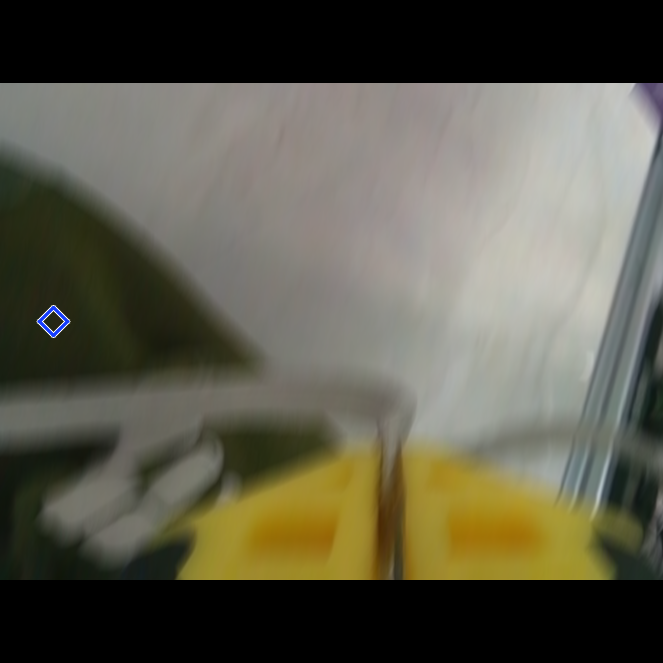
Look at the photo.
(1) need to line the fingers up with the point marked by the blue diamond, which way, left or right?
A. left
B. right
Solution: A
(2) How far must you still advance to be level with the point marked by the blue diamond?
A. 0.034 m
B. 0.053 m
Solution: B
